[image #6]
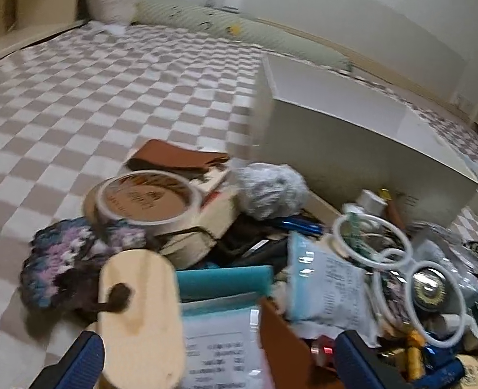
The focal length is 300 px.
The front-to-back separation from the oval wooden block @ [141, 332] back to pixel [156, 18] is 848 millimetres.
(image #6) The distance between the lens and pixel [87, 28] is 788 millimetres.
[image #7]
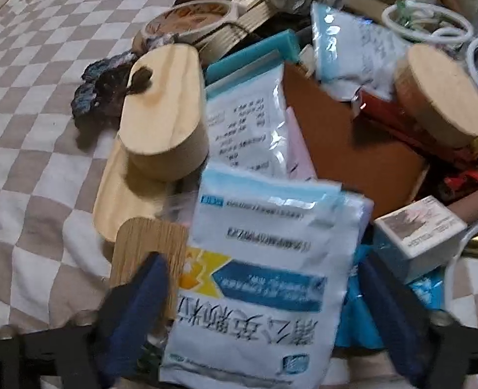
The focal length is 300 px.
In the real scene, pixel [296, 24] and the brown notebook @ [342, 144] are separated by 130 millimetres, point to point.
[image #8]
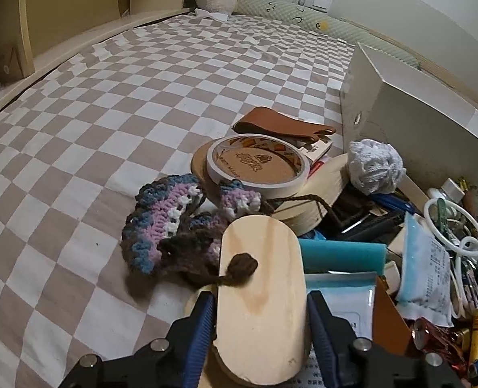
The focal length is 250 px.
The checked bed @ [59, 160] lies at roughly 202 millimetres from the camera.
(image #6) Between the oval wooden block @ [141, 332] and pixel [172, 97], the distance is 453 millimetres.
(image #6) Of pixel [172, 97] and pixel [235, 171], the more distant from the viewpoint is pixel [172, 97].
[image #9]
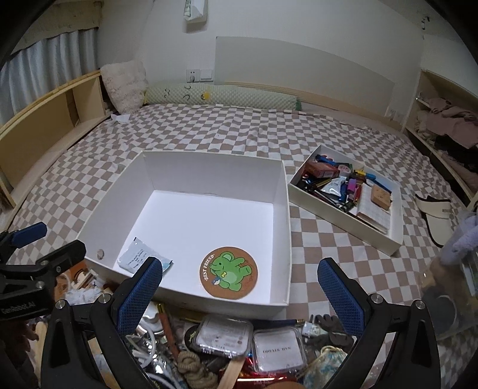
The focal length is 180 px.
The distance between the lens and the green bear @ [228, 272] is 293 millimetres.
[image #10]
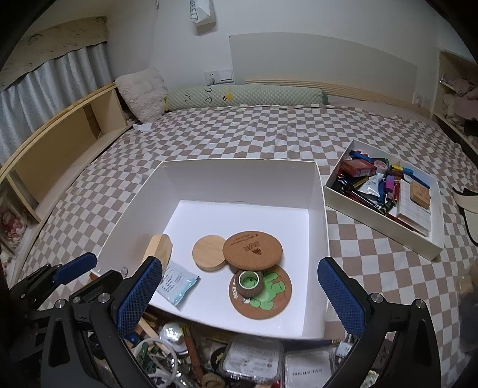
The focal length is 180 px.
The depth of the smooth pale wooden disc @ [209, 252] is 308 millimetres.
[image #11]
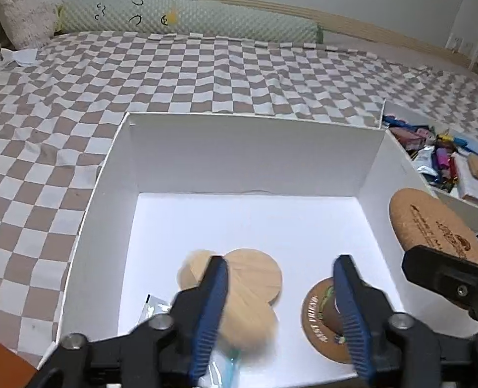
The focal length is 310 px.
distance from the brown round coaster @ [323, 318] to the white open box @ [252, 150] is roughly 196 millimetres
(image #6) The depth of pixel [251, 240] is 239 millimetres.
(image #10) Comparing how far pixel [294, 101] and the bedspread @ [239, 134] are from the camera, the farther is pixel [294, 101].
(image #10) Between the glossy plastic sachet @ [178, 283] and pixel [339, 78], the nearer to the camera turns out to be the glossy plastic sachet @ [178, 283].
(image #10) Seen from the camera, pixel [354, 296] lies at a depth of 66 millimetres.
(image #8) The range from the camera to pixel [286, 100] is 373 millimetres.
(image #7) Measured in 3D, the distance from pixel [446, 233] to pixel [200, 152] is 125 millimetres.
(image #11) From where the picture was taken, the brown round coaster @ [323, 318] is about 262 millimetres away.
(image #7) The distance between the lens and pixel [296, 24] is 214 millimetres.
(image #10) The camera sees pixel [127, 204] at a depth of 451 millimetres.
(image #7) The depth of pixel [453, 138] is 129 millimetres.
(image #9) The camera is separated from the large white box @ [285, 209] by 264 millimetres.
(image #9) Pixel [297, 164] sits 531 millimetres from the camera.
